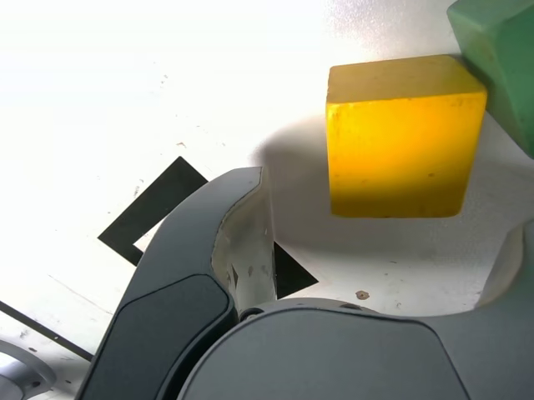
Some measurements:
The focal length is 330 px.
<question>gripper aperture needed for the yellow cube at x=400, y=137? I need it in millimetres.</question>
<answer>40 mm</answer>
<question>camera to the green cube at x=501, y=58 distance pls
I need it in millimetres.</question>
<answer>75 mm</answer>
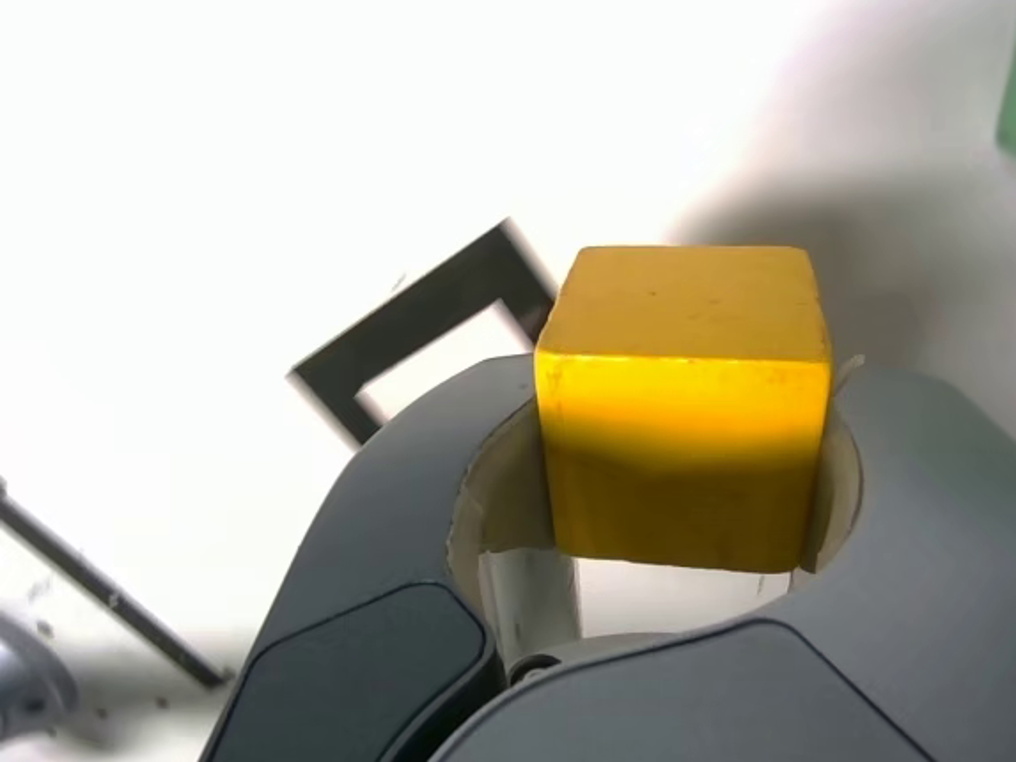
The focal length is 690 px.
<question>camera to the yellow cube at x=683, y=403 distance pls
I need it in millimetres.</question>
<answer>93 mm</answer>
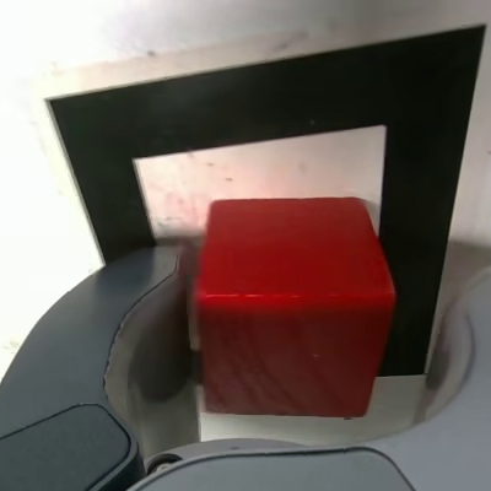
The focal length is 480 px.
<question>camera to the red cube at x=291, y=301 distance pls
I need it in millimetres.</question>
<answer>96 mm</answer>
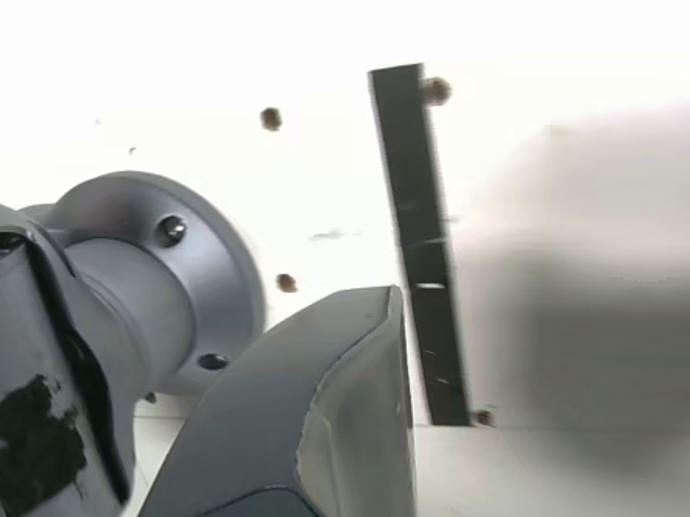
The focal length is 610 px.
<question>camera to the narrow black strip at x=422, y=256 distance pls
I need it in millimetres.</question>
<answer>238 mm</answer>
